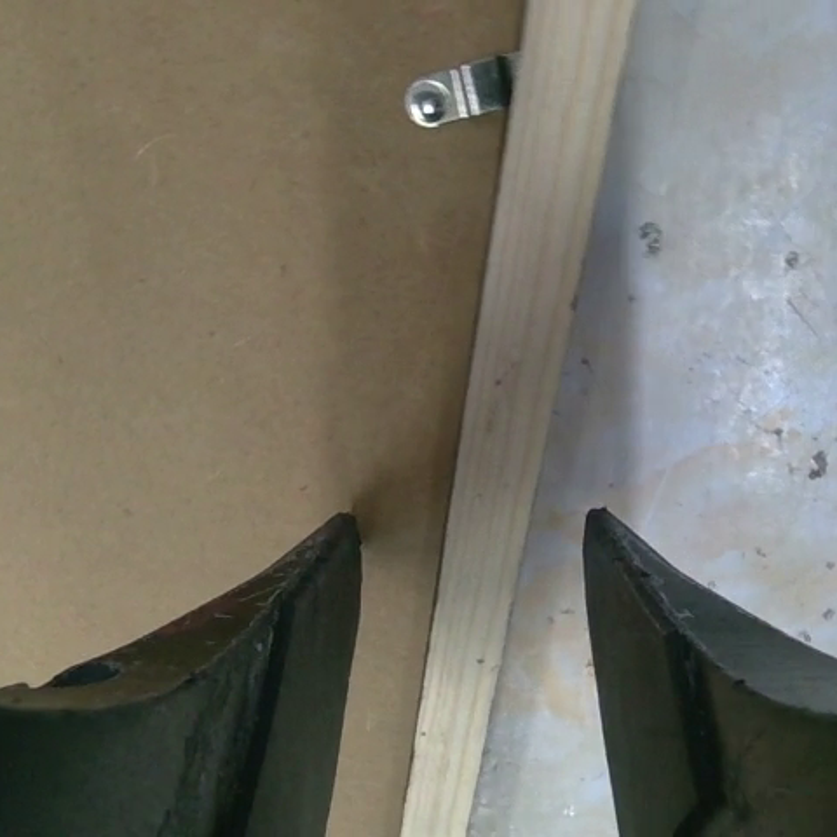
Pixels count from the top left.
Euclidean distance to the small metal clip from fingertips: 8 cm
